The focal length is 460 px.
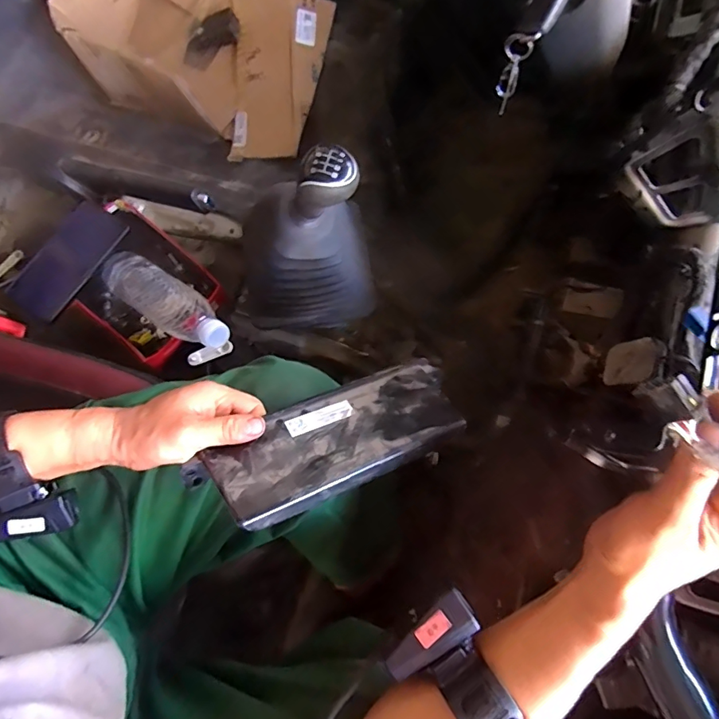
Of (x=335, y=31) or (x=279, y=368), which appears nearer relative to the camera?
(x=279, y=368)

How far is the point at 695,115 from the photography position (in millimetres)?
316

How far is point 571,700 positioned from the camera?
0.939ft

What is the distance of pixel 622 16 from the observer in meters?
0.467

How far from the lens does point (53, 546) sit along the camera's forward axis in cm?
41.4

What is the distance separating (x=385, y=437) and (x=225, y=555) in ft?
0.873

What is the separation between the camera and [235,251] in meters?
0.645

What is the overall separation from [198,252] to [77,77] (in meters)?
0.409

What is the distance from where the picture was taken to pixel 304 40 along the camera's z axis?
32.49 inches

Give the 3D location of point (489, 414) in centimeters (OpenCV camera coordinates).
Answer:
(22.4, 9.4, 78.5)

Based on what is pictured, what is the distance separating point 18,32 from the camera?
72.5cm

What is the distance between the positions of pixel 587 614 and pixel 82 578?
41.5cm

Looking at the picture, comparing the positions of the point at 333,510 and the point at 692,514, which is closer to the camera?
the point at 692,514

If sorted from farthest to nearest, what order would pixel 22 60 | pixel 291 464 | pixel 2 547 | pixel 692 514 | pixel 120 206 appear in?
pixel 22 60, pixel 120 206, pixel 2 547, pixel 291 464, pixel 692 514

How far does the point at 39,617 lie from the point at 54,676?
0.264 ft

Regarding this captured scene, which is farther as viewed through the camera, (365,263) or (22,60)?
(22,60)

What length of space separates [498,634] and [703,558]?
0.139m

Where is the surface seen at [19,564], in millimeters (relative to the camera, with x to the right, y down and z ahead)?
(-301, 181, 403)

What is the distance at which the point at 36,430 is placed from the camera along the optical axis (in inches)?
13.75

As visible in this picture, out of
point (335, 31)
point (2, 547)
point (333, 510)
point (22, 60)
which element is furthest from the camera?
point (335, 31)

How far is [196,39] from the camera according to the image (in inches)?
32.97

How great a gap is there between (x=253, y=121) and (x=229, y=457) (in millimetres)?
663

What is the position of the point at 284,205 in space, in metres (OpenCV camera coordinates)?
(-0.077, -0.158, 0.467)
